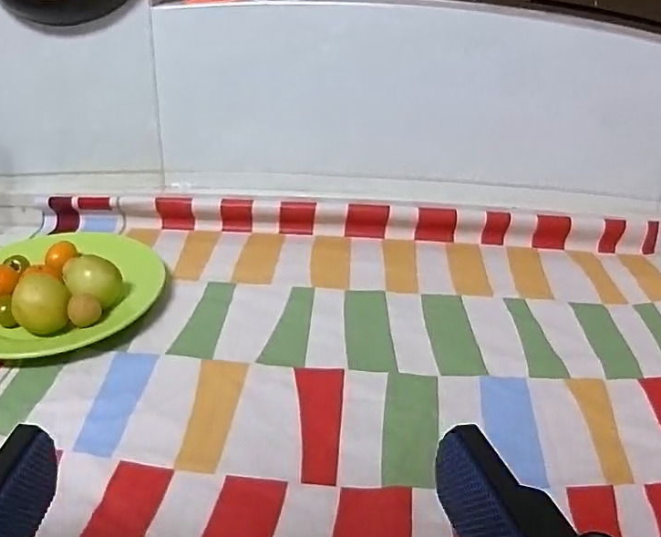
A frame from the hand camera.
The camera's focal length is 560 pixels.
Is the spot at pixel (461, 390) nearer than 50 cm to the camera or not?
Yes.

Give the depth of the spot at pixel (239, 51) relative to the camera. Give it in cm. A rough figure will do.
54 cm.

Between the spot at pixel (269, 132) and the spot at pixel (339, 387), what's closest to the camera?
The spot at pixel (339, 387).

